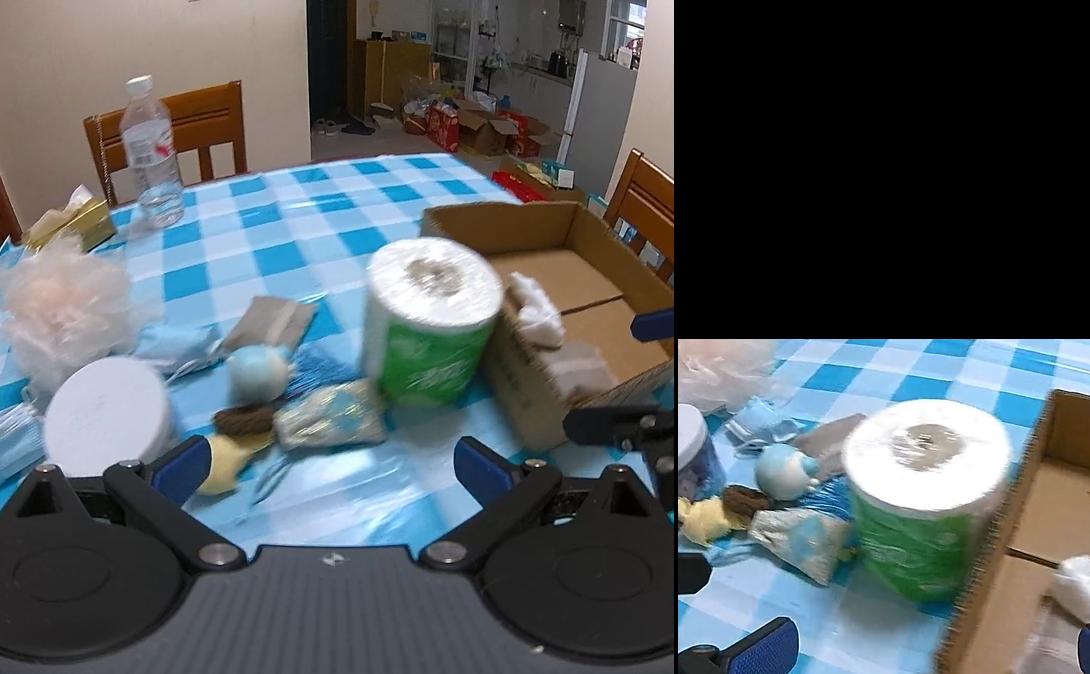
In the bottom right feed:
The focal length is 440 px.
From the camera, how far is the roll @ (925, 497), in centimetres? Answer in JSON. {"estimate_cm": 22.9}
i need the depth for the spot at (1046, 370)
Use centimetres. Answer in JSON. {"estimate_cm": 48.6}
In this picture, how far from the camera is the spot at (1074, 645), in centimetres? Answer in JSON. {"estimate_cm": 23.3}
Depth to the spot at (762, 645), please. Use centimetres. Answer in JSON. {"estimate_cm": 11.2}
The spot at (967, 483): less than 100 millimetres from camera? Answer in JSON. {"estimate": false}
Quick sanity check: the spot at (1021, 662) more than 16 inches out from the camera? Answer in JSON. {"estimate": false}
